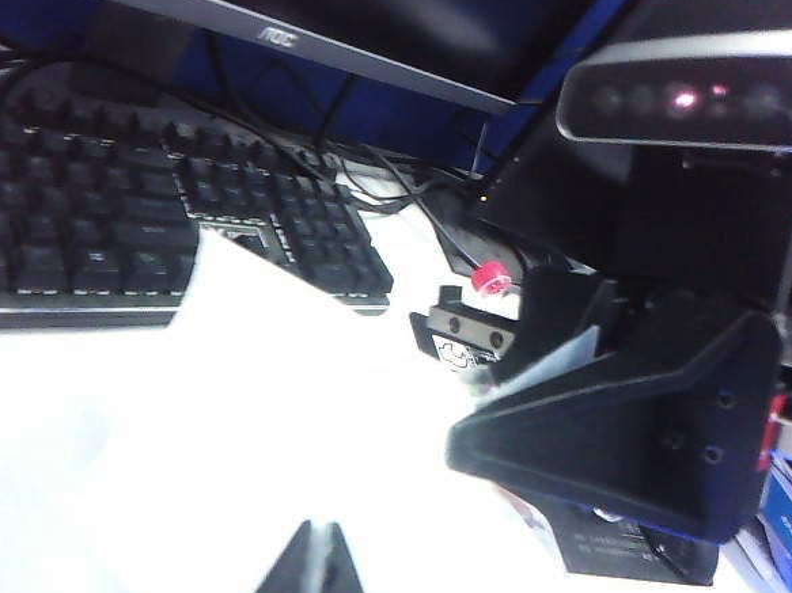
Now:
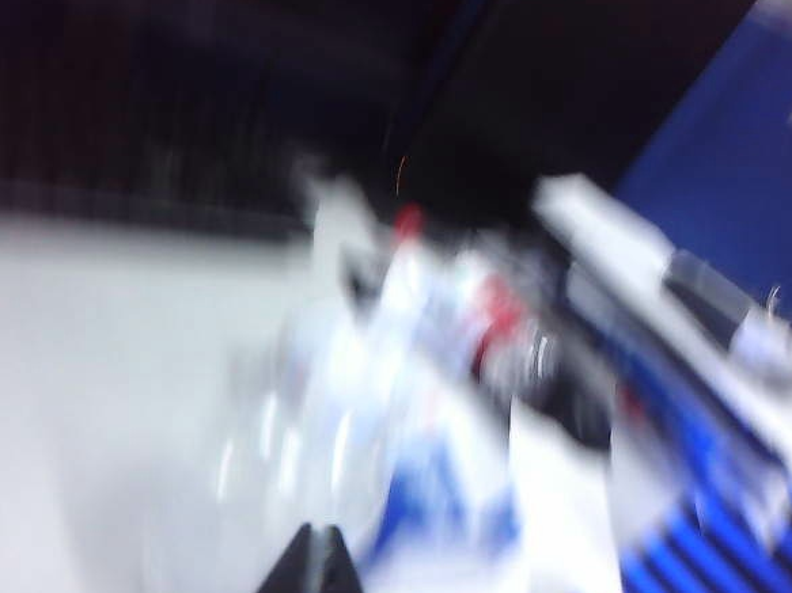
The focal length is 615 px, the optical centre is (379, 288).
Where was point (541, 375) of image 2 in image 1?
hidden
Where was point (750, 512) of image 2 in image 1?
out of view
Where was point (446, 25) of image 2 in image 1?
[569, 20]
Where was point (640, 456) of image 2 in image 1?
[735, 565]
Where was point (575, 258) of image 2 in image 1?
hidden
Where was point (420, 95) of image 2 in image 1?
[521, 101]
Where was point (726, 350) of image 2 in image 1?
out of view
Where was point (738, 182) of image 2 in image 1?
out of view
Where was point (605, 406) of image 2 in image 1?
hidden
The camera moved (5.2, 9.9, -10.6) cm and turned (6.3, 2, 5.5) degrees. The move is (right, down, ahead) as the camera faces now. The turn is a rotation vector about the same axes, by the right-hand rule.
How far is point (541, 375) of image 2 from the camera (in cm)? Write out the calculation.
In image 1: hidden, so can't triangulate
Estimated depth ≈ 53.7 cm
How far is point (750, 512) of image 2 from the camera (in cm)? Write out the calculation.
In image 1: out of view, so can't triangulate
Estimated depth ≈ 58.6 cm
